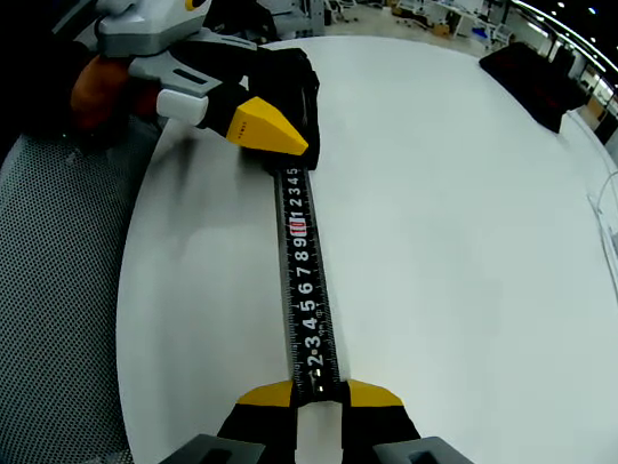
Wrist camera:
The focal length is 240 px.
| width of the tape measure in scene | 0.02 m |
